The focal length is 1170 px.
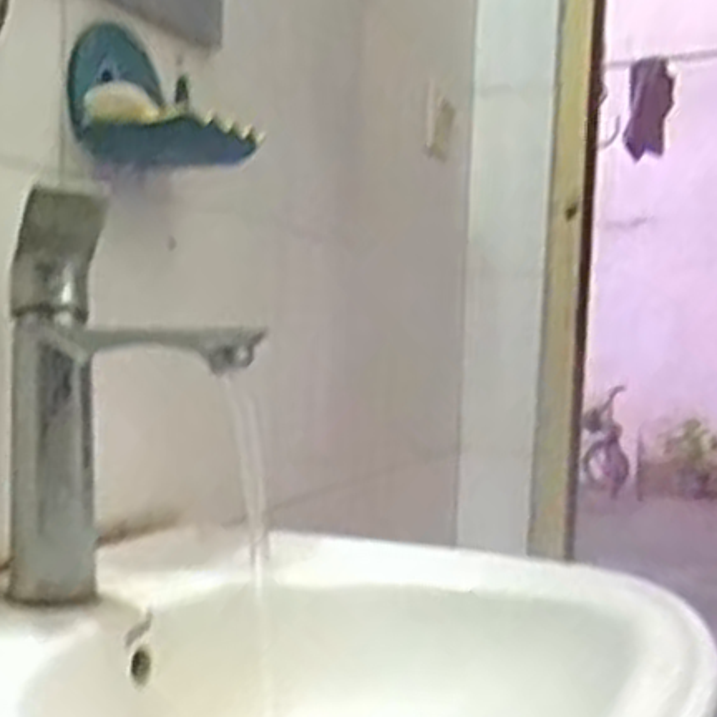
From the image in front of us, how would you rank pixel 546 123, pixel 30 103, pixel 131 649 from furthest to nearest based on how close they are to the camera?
pixel 546 123, pixel 30 103, pixel 131 649

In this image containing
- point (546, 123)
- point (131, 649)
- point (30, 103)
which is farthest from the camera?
point (546, 123)

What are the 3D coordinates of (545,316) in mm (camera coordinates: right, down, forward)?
(248, -55, 1558)

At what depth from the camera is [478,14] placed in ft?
5.245

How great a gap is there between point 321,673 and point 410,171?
102.7cm

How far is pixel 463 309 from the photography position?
1.600 m

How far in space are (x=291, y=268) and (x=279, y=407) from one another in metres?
0.200

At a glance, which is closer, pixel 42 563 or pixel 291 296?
pixel 42 563

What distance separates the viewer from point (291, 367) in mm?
1691

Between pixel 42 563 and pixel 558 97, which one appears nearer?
pixel 42 563

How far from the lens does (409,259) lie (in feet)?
5.297

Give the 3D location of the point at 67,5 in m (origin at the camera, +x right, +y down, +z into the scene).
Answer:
(-0.172, -0.207, 0.719)

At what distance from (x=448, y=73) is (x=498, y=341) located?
0.360 metres

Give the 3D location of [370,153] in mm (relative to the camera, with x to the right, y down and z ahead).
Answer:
(18, -277, 1625)

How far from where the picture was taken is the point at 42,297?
0.617 meters

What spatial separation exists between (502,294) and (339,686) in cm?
98.1

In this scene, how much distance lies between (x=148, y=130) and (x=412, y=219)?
897 millimetres

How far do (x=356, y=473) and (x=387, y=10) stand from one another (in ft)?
2.075

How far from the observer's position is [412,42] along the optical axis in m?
1.586

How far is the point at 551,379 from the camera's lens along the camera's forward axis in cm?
158.9

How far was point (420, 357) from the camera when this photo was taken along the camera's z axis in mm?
1636

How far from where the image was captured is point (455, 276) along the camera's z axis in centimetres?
159.5

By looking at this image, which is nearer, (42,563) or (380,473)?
(42,563)
